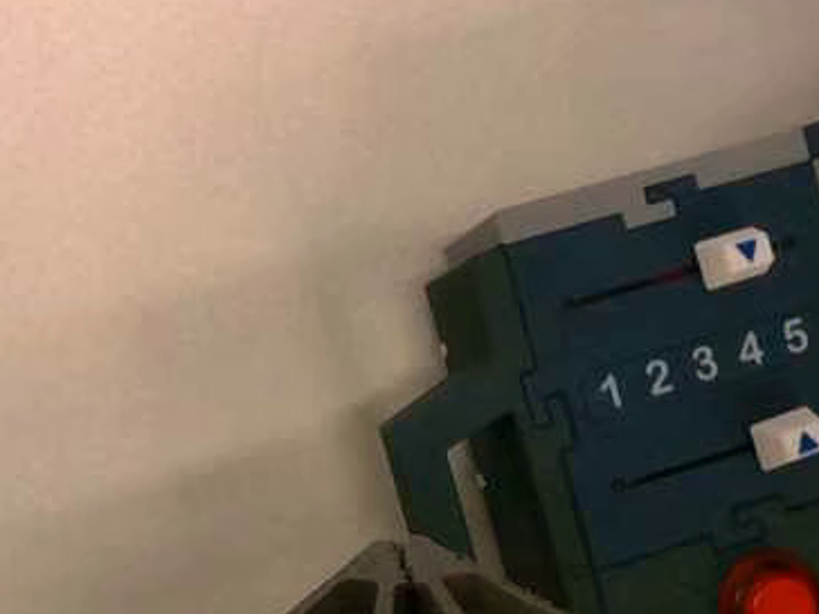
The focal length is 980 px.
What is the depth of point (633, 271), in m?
0.288
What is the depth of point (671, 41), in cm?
37.8
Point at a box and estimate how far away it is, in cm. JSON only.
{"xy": [714, 369], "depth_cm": 29.1}
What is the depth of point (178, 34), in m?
0.360
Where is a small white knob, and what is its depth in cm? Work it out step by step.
Position in the image: (736, 257)
Edge pixels: (698, 268), (773, 246)
Span in the image = √((773 - 698)² + (268 - 246)²) = 78 px
Actual span ≈ 2.1 cm
Distance from the camera = focal length × actual span / span in the image = 980 × 2.1 / 78 = 26.4 cm
